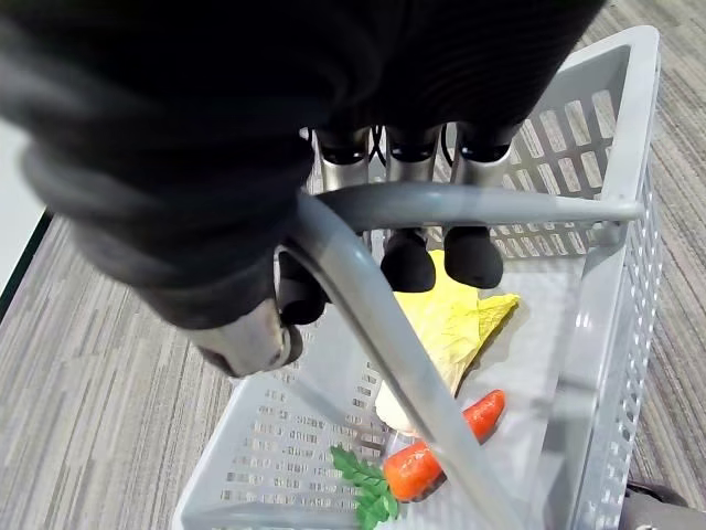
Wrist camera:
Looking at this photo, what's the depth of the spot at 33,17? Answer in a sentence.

The distance from the camera to the spot at 33,17 is 36 mm.

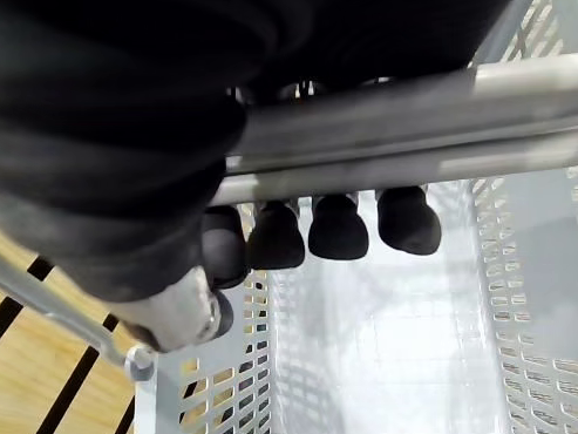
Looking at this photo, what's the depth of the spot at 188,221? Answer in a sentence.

The distance from the camera to the spot at 188,221 is 59 mm.

